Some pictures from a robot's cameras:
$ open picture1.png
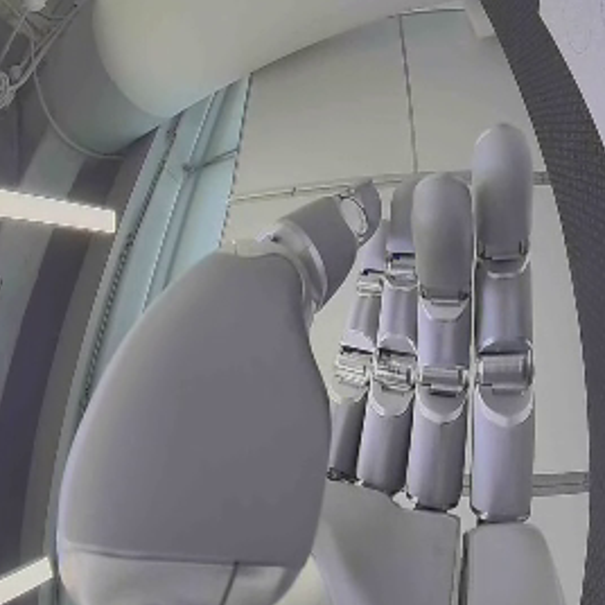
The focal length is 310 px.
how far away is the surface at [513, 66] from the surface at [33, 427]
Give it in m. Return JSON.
{"value_m": 2.08}

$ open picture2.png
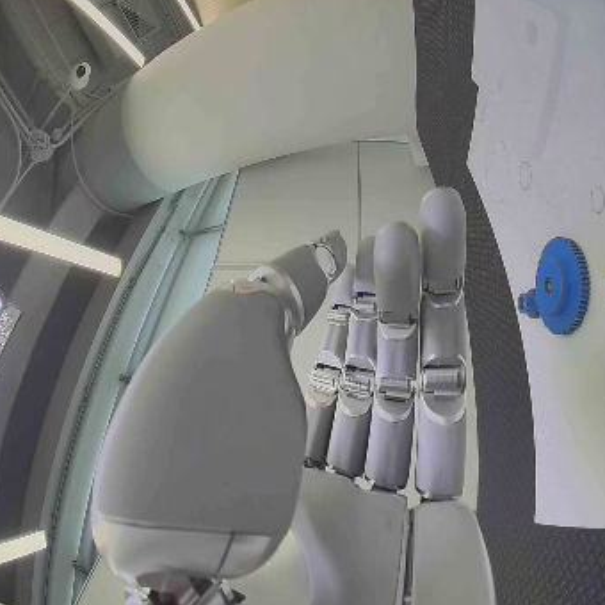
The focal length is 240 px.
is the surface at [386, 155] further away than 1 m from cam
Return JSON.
{"value": true}

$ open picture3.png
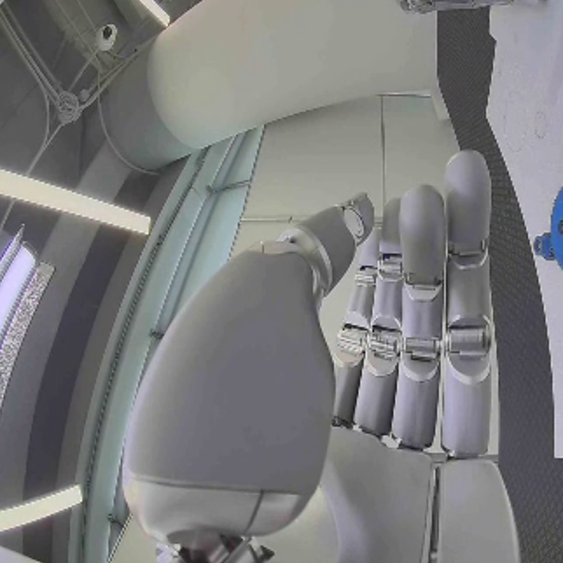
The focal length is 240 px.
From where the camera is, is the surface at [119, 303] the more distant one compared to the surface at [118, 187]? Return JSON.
{"value": false}

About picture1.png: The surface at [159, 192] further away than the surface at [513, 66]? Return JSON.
{"value": true}

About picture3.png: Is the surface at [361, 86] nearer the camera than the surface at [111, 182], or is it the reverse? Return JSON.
{"value": "surface at [361, 86]"}

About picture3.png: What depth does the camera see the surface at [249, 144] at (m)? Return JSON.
{"value_m": 2.16}

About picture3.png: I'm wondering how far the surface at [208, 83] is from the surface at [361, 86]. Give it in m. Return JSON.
{"value_m": 0.84}

